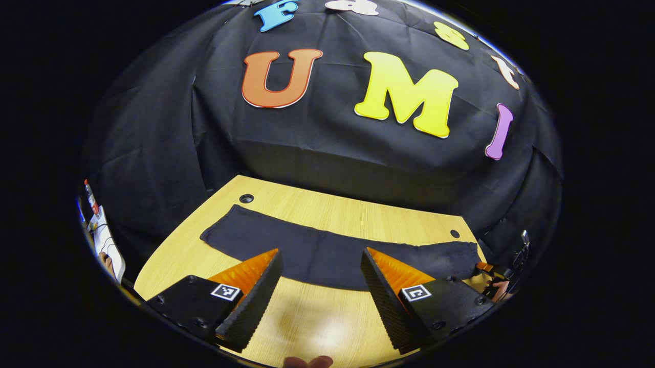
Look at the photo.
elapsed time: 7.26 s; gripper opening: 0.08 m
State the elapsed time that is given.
7.26 s
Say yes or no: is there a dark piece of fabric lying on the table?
Yes, there is.
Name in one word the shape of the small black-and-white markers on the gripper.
Square
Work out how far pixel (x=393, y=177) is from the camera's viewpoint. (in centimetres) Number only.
56.8
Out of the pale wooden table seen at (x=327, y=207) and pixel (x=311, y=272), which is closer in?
pixel (x=311, y=272)
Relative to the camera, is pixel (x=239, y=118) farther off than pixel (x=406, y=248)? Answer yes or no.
yes
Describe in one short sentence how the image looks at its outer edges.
The outer edges are black around a rounded, fisheye-style view.
